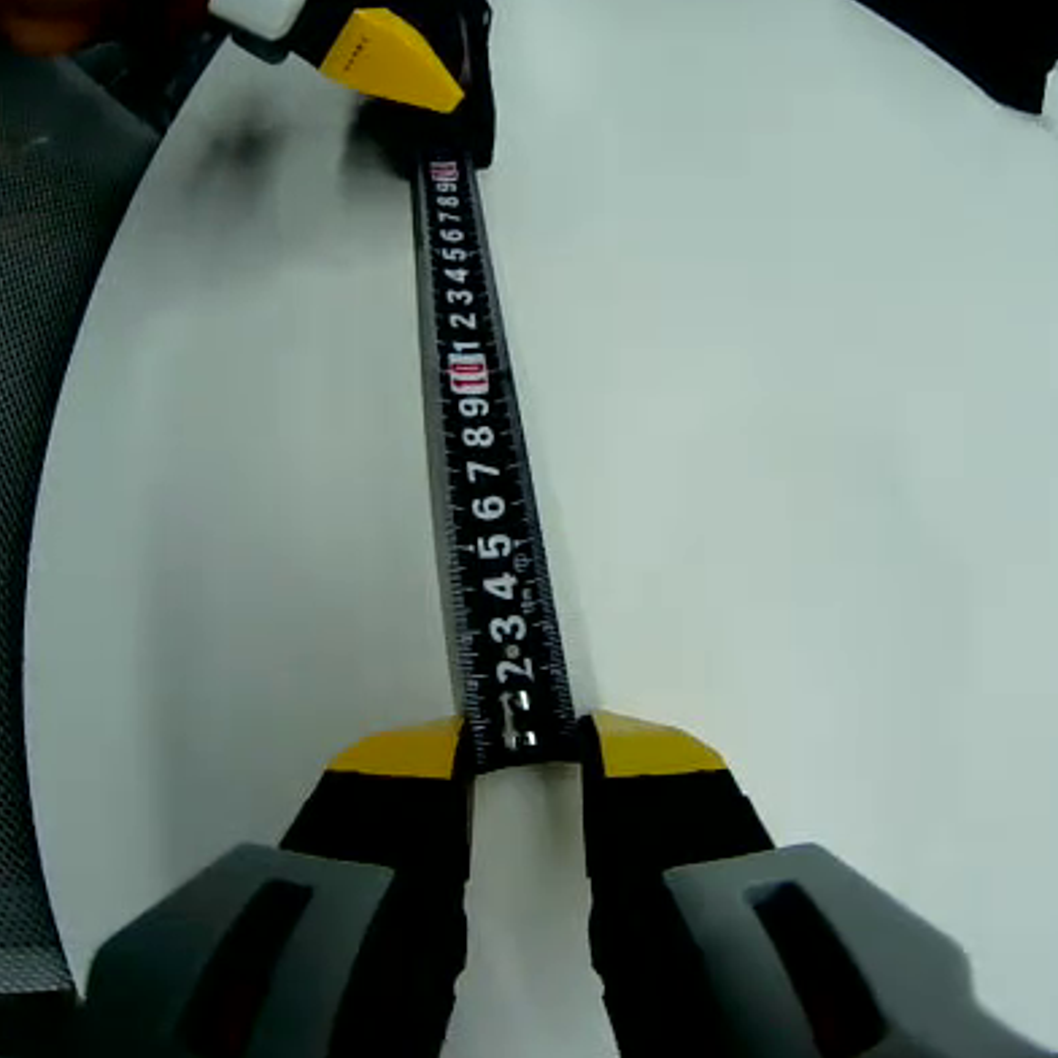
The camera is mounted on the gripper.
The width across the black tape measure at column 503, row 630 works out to 23 millimeters.
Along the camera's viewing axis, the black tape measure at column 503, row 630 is 121 millimeters out.
